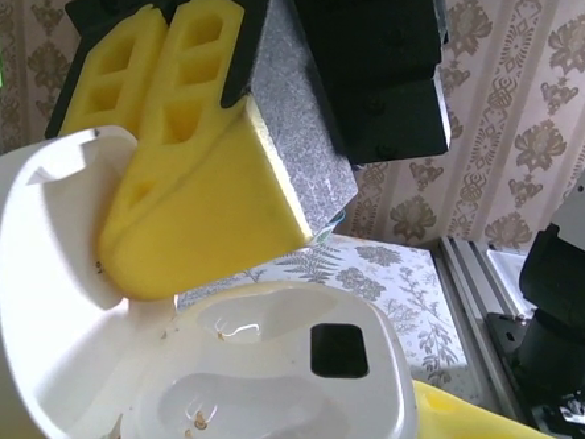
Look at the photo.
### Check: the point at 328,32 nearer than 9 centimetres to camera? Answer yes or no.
No

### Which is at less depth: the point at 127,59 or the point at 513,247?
The point at 127,59

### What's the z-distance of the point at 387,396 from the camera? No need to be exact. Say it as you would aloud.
Seven centimetres

